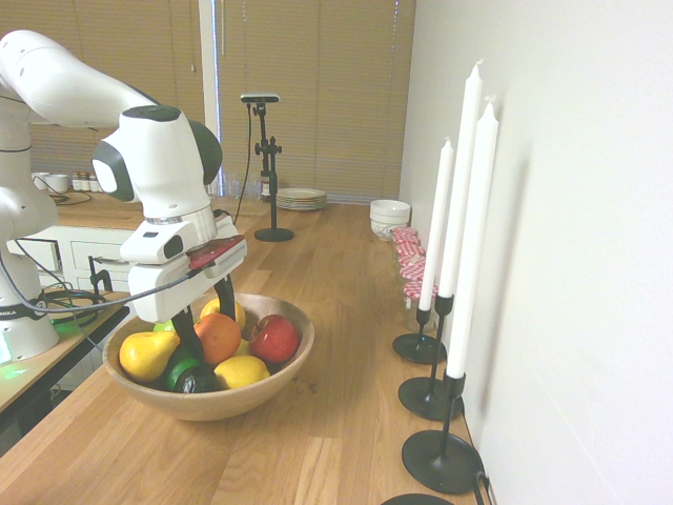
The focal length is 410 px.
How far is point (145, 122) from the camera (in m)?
0.486
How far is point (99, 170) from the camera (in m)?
0.556
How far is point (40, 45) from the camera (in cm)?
64.3
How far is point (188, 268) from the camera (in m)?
0.566
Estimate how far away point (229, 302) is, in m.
0.659
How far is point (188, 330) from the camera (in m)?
0.579
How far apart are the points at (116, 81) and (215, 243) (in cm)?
32.7
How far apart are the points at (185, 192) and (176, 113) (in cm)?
9.6
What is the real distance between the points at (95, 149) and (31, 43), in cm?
25.8
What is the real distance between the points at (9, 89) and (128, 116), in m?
0.391
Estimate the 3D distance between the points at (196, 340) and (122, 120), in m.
0.306
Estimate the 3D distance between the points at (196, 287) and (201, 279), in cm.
1.5
